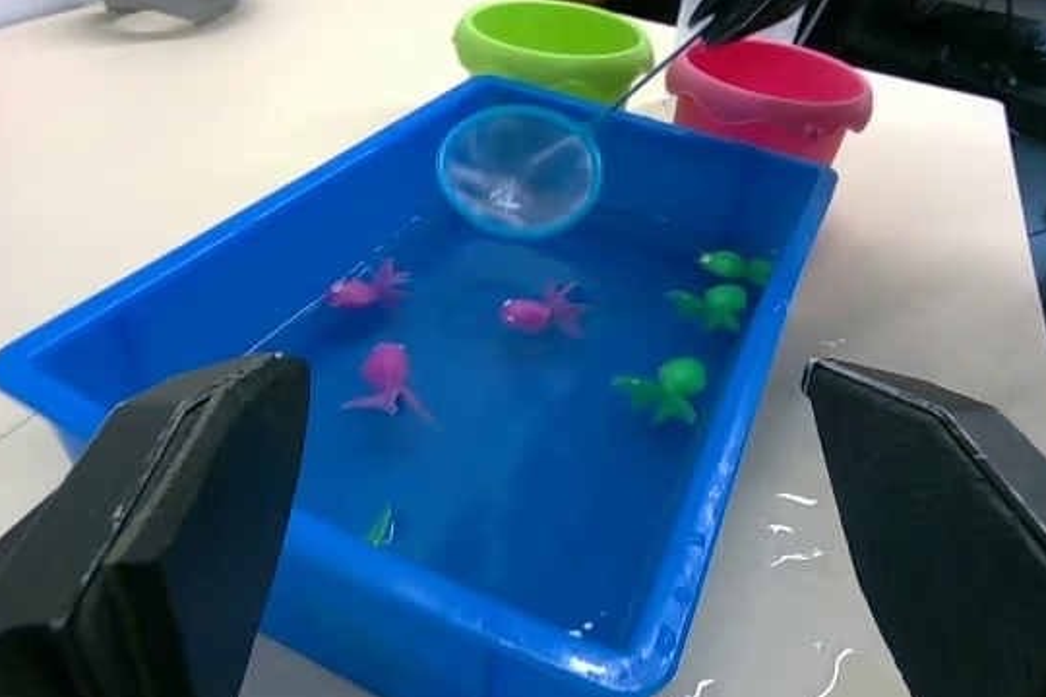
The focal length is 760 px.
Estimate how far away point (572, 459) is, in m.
0.280
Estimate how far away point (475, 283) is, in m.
0.358
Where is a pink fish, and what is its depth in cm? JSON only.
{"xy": [523, 314], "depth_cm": 33.5}
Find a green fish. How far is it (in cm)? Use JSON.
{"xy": [682, 376], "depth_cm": 30.5}
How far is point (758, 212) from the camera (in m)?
0.395
